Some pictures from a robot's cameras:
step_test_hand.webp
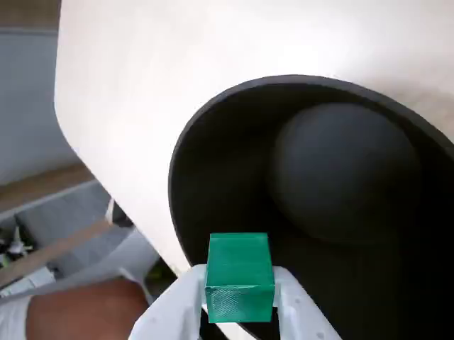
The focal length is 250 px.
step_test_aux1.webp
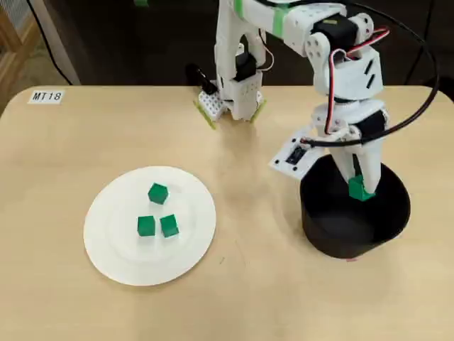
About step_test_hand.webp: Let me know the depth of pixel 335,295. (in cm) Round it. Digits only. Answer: 16
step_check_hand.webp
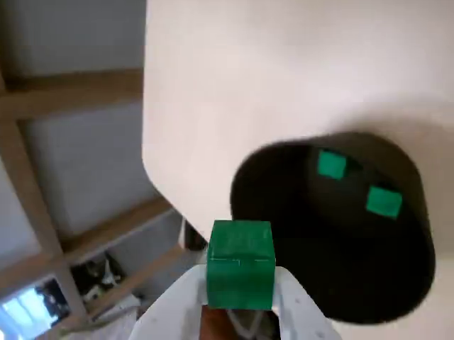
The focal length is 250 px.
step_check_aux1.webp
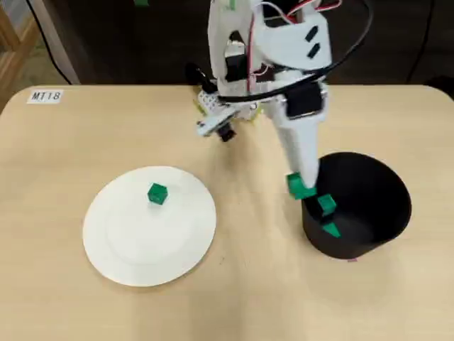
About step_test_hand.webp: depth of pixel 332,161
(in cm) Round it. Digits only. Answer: 17
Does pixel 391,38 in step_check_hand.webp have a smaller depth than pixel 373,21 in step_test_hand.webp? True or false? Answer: False.
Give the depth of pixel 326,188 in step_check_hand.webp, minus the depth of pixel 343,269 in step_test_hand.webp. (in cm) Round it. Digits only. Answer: 6
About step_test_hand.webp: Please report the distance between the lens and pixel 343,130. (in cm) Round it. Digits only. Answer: 16
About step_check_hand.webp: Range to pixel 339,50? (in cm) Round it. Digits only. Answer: 18
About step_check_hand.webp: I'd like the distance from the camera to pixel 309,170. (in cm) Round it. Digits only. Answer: 24
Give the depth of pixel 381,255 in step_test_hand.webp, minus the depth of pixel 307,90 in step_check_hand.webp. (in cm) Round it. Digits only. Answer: -5
